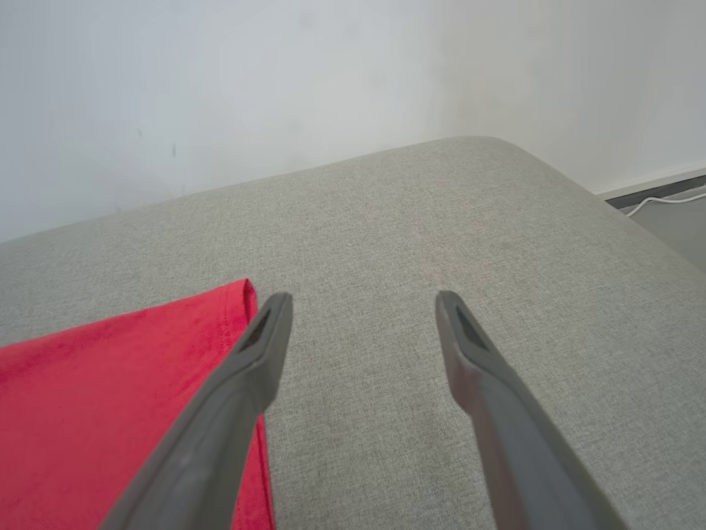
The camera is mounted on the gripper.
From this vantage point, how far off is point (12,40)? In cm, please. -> ~42.0 cm.
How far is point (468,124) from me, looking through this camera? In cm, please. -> ~61.8 cm.
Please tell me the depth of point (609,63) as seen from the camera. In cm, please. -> ~60.6 cm.
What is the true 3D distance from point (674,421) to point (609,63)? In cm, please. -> ~69.0 cm.
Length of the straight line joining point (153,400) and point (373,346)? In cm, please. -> ~12.6 cm.
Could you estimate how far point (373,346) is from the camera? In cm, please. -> ~21.7 cm.
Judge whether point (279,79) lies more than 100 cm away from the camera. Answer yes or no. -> No.
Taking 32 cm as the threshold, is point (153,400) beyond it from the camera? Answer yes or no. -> No.
